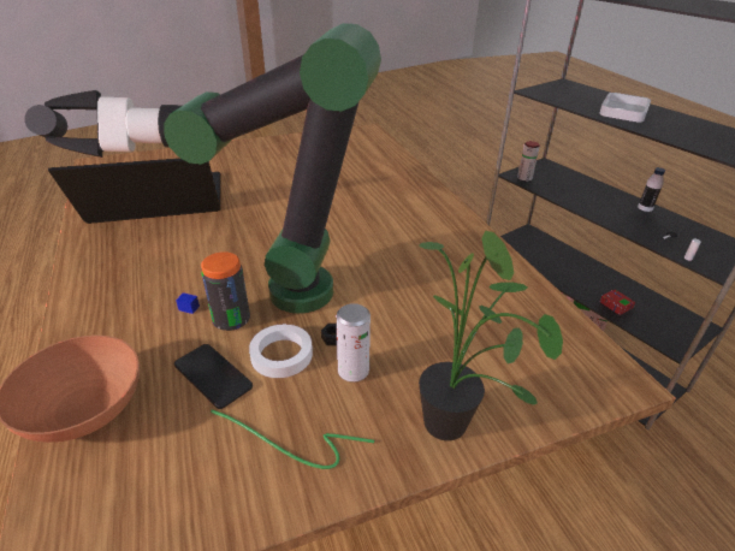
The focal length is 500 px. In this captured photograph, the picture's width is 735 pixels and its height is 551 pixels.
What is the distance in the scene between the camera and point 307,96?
2.519ft

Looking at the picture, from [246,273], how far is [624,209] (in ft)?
4.140

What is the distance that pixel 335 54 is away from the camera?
2.267 feet

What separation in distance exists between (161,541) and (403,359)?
0.452 m

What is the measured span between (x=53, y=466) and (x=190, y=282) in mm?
434

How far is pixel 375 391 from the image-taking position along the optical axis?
83.3cm

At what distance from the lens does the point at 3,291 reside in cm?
222.1

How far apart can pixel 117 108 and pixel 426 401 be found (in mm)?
736

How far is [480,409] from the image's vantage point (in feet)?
2.647

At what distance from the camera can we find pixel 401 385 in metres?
0.844

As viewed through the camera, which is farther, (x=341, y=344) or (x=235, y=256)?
(x=235, y=256)

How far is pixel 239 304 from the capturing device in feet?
3.008

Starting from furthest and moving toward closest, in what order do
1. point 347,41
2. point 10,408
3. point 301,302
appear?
1. point 301,302
2. point 10,408
3. point 347,41

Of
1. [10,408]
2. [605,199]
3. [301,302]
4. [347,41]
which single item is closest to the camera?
[347,41]

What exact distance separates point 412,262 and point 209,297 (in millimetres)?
450

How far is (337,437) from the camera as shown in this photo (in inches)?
29.85

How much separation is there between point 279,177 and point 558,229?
70.96 inches

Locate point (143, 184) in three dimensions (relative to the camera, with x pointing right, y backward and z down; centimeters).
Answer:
(-51.0, -115.4, -20.7)

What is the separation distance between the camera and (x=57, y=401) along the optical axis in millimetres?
802

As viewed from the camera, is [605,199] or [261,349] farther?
[605,199]

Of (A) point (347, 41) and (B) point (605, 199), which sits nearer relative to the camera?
(A) point (347, 41)

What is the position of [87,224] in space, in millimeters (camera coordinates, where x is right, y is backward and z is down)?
(-685, -1238, -125)

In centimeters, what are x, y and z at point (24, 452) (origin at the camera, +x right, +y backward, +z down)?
(-49.6, -73.4, 25.7)
